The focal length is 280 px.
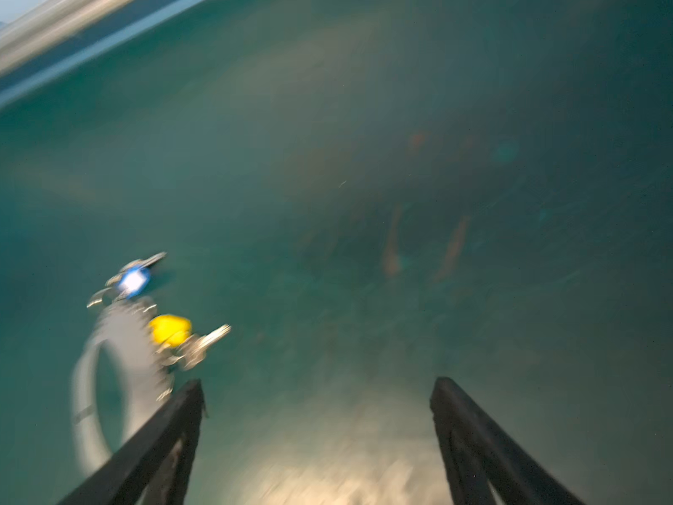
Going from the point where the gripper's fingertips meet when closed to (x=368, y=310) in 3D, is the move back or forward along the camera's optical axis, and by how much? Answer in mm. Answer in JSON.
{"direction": "forward", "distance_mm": 144}

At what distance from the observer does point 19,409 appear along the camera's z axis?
12.52 inches

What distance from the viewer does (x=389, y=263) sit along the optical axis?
9.59 inches

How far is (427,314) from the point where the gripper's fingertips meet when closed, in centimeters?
15.4

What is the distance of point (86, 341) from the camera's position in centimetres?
31.1

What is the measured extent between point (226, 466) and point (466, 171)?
310mm

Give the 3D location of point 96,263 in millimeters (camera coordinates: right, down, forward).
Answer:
(-298, 12, 328)

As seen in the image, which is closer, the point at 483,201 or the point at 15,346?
the point at 483,201

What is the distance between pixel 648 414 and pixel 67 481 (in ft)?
1.596

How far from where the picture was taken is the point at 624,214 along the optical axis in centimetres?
21.1

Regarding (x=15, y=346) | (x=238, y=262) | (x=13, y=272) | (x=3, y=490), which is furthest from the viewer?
(x=13, y=272)

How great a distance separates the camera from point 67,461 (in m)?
0.289

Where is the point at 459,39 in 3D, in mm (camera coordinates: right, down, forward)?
(114, -187, 262)

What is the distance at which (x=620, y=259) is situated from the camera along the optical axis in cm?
20.8

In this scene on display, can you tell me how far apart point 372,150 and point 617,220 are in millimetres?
183

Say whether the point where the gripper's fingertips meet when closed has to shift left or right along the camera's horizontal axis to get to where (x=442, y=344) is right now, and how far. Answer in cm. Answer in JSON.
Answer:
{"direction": "right", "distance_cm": 8.7}

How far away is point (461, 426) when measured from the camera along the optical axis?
8.5 centimetres

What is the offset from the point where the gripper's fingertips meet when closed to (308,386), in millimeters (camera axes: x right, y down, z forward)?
(-16, 60, 145)

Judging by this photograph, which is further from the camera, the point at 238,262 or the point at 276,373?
the point at 238,262

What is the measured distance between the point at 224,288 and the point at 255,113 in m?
0.184

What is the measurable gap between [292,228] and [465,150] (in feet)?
0.539

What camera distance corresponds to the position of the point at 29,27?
319 mm

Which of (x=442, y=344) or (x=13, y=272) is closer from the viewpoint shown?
(x=442, y=344)

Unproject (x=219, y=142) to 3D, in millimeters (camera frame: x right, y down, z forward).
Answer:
(-138, -122, 312)

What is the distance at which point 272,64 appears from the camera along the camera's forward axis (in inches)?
12.30

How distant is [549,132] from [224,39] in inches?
14.71

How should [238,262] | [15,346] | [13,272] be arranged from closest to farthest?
[238,262], [15,346], [13,272]
